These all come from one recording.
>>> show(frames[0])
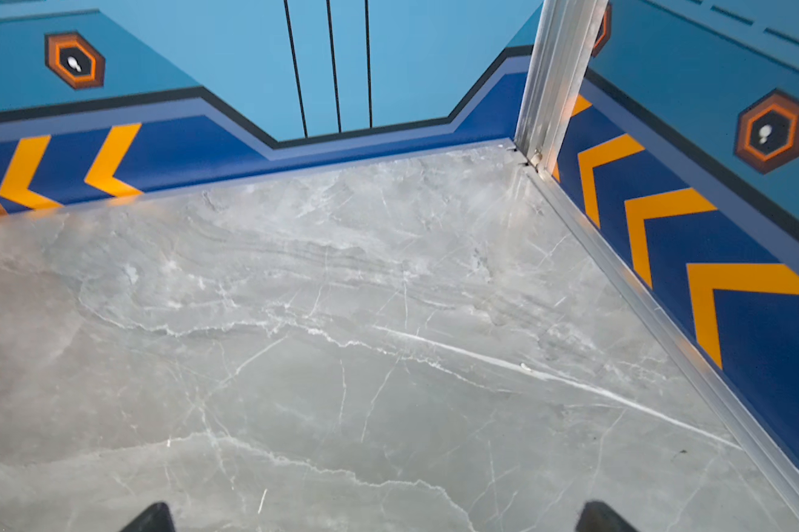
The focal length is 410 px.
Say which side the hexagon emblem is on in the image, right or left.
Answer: right
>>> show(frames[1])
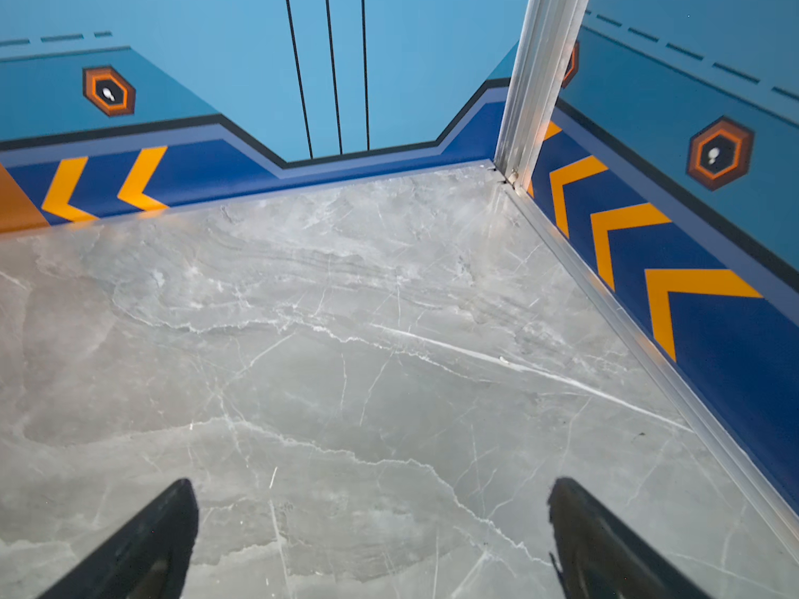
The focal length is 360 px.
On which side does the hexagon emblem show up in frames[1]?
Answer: right
